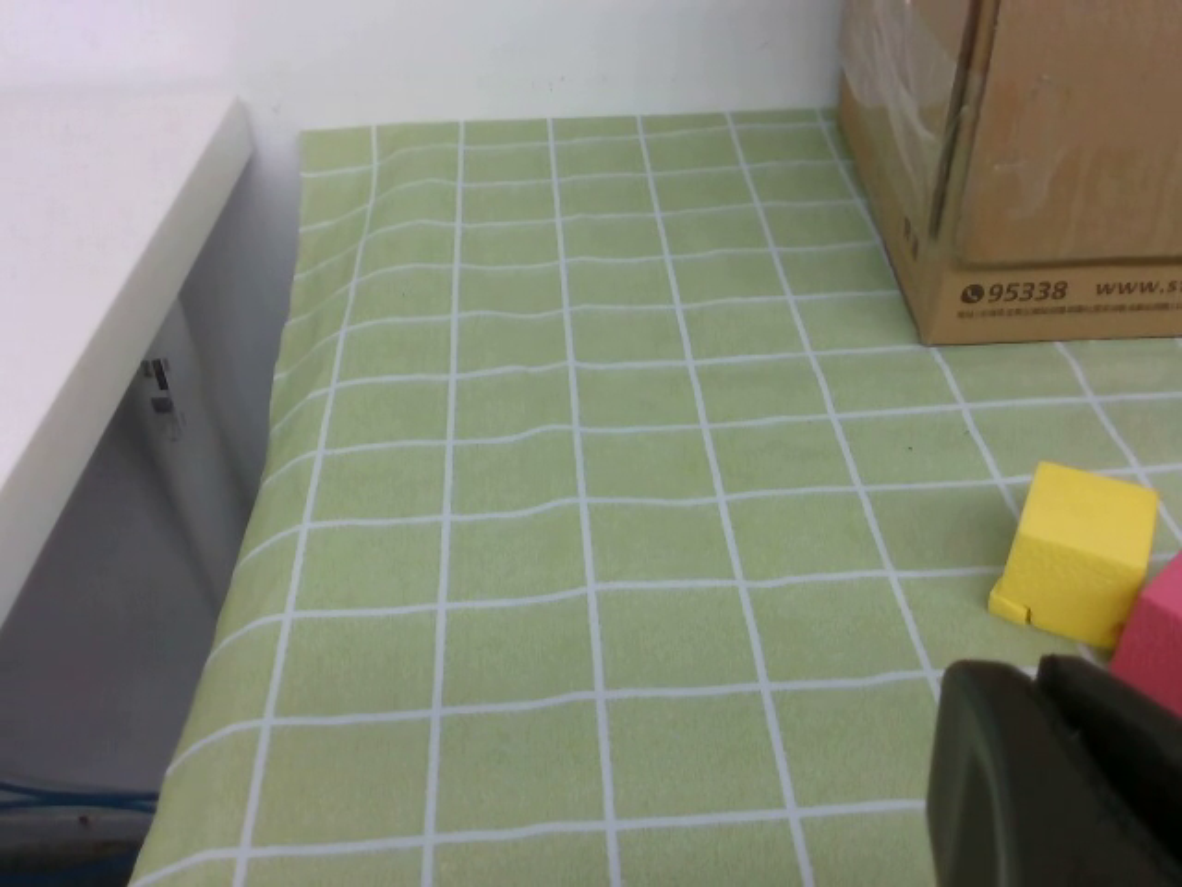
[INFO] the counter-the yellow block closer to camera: the yellow block
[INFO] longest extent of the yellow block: 2.0 in
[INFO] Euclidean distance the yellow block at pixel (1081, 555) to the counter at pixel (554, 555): 6.4 in
